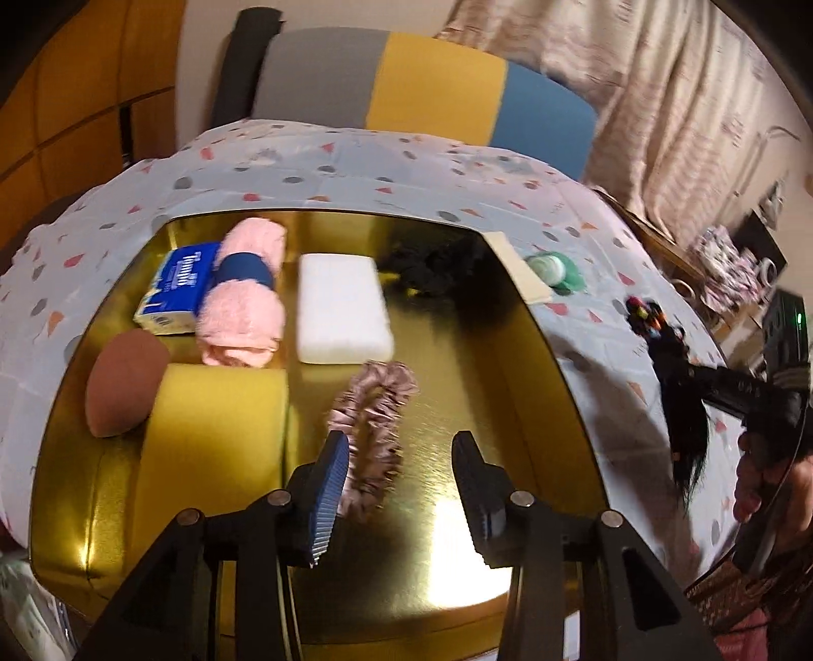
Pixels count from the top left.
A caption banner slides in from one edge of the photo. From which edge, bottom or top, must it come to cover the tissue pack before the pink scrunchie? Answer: top
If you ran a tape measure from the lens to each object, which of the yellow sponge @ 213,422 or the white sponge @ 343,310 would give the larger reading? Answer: the white sponge
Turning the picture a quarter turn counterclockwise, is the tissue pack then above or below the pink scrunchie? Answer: below
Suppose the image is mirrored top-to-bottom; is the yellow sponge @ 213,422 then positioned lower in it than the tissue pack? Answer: no
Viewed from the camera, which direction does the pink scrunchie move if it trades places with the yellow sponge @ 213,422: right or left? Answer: left
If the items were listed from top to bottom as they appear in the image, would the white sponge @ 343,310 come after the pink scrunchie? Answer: no
